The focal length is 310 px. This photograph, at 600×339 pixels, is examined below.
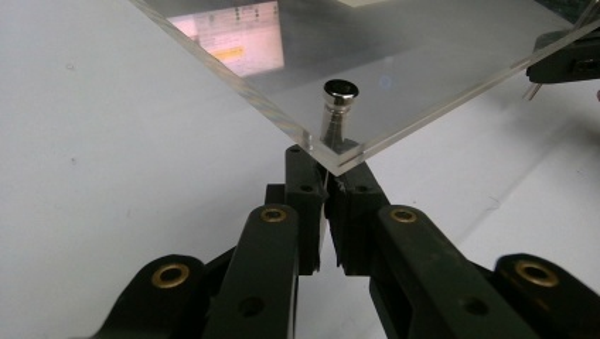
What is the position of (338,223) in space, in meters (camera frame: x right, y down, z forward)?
(0.011, 0.015, 0.084)

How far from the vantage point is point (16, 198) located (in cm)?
11.7

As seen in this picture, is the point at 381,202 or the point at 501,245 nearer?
the point at 381,202

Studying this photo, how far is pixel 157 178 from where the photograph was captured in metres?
0.14

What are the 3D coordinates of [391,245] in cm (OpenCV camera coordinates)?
(1.9, 1.6, 6.5)

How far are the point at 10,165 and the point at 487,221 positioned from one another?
0.23m

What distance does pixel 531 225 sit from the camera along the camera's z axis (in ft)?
0.59

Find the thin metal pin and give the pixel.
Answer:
(326, 185)

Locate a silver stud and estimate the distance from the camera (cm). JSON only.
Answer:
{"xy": [338, 105], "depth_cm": 7.8}

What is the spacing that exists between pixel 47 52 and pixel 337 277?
188 mm

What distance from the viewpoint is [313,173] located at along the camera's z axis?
0.09 metres

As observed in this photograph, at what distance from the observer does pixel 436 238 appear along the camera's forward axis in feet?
0.21

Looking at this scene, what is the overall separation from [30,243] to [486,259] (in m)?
0.20

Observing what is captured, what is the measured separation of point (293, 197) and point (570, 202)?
218 millimetres

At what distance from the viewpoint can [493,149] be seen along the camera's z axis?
0.697ft

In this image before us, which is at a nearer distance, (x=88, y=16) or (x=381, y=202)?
(x=381, y=202)

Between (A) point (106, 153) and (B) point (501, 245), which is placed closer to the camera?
(A) point (106, 153)

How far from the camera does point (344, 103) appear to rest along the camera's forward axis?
0.256ft

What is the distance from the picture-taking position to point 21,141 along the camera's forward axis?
0.429 feet
